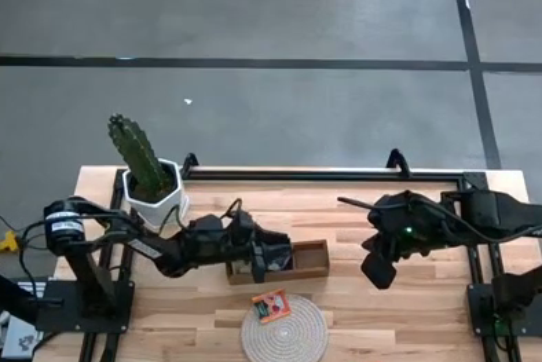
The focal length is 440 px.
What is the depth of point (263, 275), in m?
0.906
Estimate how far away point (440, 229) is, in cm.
64.6
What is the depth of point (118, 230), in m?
0.736
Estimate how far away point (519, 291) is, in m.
0.873
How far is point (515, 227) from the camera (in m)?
0.618
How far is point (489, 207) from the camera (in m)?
0.625
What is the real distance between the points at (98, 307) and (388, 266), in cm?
61.1
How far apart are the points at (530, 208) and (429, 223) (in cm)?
14.7
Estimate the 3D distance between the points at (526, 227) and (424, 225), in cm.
14.4
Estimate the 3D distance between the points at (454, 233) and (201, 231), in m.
0.466
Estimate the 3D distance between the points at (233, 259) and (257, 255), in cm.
7.0
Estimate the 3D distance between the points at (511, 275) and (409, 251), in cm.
30.4
